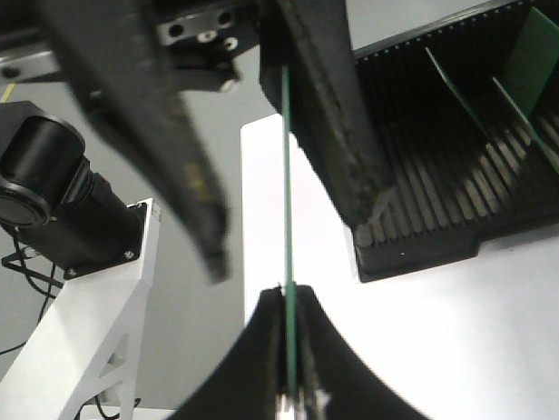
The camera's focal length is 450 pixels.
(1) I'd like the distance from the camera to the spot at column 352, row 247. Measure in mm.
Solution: From the viewpoint of this photo, the spot at column 352, row 247 is 394 mm away.
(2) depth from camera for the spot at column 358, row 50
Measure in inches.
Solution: The camera is separated from the spot at column 358, row 50 by 16.2 in.
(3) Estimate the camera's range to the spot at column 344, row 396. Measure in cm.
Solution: The range from the camera to the spot at column 344, row 396 is 6.9 cm.
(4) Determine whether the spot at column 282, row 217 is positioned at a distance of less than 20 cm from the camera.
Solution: nope
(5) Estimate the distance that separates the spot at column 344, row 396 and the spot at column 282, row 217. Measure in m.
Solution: The actual distance between the spot at column 344, row 396 and the spot at column 282, row 217 is close to 0.377 m.
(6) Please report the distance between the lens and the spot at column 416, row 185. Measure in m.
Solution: The spot at column 416, row 185 appears at a camera distance of 0.376 m.
